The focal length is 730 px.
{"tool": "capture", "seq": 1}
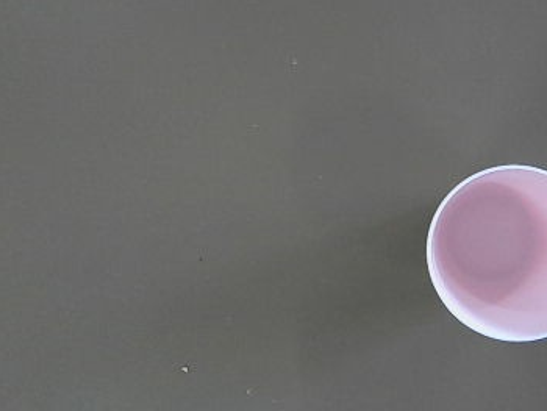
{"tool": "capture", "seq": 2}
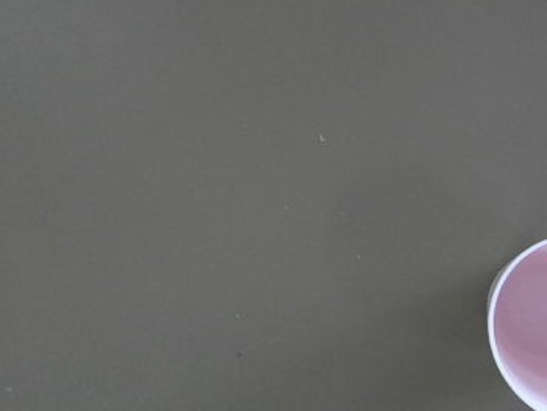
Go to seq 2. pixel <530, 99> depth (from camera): 371 millimetres
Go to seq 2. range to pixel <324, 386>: 381 millimetres
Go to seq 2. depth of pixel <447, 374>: 372 millimetres
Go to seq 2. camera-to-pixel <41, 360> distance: 404 millimetres
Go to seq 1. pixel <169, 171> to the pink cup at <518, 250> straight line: 196 millimetres
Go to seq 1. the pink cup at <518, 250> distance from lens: 385 millimetres
